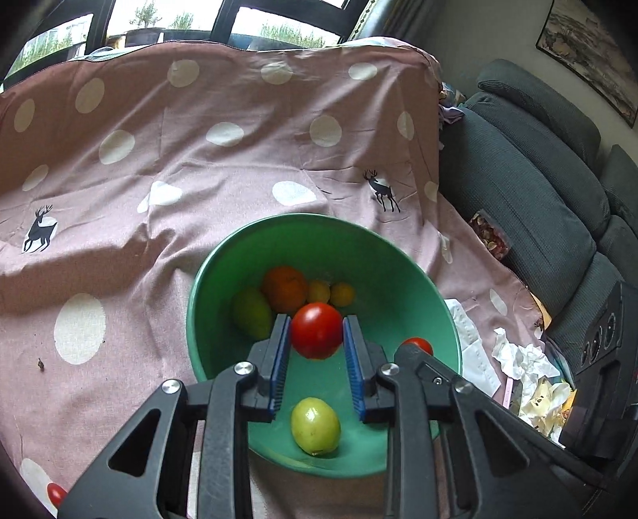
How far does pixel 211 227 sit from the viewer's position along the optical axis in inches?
9.98

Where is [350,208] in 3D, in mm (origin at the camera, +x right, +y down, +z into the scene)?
(50, -85, 393)

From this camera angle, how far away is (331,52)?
1.379 ft

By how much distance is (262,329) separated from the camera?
7.44 inches

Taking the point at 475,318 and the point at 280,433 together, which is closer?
the point at 280,433

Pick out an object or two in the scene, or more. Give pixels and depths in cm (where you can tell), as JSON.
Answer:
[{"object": "red tomato", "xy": [317, 330], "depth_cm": 11.4}, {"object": "stray red fruit", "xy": [56, 493]}, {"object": "darker green fruit", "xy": [252, 313], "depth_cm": 18.7}, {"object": "green bowl", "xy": [419, 280], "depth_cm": 21.6}]

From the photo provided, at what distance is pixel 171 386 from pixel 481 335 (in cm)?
41.1

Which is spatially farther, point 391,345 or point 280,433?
point 391,345

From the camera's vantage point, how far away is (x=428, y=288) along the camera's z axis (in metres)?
0.210

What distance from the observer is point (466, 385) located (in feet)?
0.209

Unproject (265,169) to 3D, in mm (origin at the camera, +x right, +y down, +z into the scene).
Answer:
(-89, -150, 375)

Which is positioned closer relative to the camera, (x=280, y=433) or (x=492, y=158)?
(x=280, y=433)

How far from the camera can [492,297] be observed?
425 mm

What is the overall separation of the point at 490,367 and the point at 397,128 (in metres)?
0.486

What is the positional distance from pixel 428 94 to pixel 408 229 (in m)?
0.361

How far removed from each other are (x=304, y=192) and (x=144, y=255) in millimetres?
254

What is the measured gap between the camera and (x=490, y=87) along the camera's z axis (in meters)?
0.564

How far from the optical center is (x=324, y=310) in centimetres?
12.0
